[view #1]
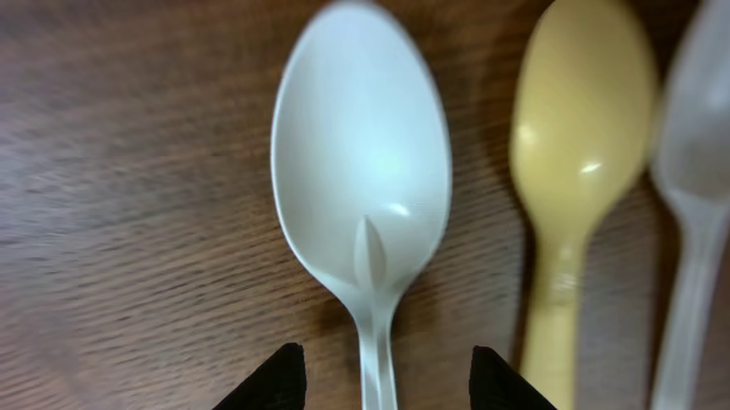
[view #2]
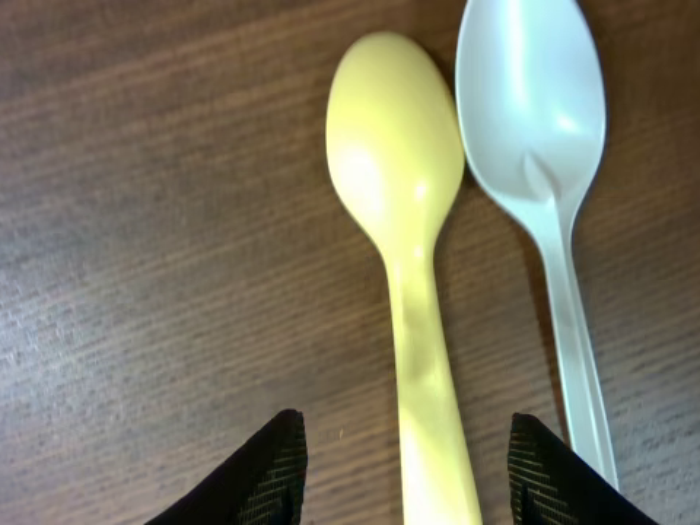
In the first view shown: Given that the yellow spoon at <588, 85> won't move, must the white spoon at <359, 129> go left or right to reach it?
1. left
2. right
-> 2
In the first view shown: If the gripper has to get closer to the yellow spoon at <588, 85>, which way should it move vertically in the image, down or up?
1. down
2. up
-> 2
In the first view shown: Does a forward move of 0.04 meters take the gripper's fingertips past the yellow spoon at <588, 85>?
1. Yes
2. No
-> 1
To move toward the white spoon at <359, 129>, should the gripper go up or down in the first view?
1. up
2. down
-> 1
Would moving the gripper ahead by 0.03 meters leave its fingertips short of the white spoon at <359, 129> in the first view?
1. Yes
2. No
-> 2
